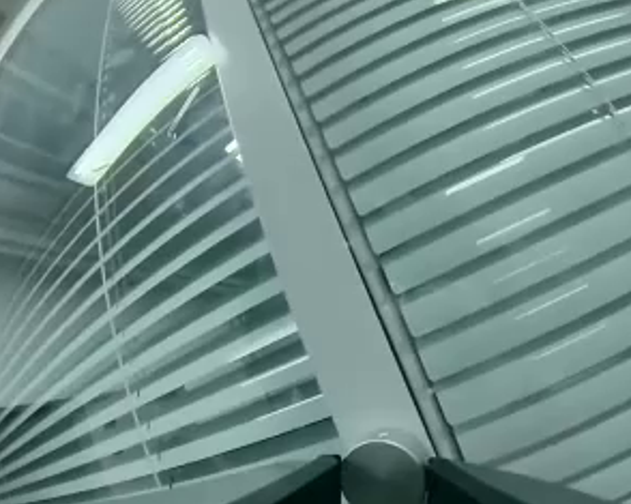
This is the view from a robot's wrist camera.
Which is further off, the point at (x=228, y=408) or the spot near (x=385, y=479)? The point at (x=228, y=408).
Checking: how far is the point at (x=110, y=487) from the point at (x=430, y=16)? 43.5 cm.
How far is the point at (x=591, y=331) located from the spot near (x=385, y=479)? 11.0 cm.
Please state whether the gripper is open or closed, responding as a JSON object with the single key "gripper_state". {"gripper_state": "closed"}
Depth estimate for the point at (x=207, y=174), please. 24.0 cm.
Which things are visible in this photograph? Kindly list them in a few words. Slatted blinds, a pale upright bar, a bright light, a rounded grey object, dark gripper fingers
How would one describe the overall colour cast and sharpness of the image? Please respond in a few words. Greenish tint, somewhat soft
